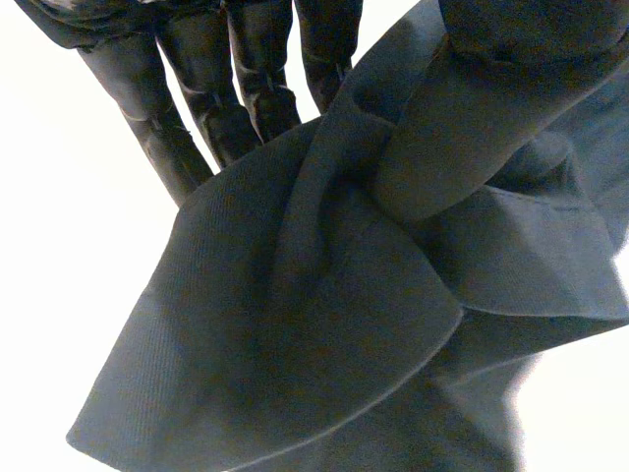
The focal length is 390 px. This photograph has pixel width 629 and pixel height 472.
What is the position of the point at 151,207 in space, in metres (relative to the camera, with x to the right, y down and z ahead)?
(-0.272, -0.052, 0.640)

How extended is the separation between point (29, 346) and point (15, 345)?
0.055m

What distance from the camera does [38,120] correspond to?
1.782 feet

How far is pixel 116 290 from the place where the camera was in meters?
0.609

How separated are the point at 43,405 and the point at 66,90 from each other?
420 mm

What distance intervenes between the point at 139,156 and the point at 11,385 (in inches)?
13.98

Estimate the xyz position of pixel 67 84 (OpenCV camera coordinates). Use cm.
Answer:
(-35.4, -22.2, 54.6)

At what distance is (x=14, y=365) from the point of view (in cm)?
52.6

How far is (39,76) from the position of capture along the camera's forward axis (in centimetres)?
53.0

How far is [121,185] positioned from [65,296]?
0.665 ft

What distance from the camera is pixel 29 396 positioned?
0.431m

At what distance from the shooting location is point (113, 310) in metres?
0.544

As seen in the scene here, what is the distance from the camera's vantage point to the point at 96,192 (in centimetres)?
59.9

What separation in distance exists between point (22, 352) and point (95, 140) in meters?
0.330

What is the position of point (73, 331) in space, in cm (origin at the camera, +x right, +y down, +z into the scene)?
(-34.1, 13.1, 53.9)

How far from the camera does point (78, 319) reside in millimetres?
574

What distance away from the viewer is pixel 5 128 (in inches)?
20.87

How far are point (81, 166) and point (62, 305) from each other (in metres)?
0.228
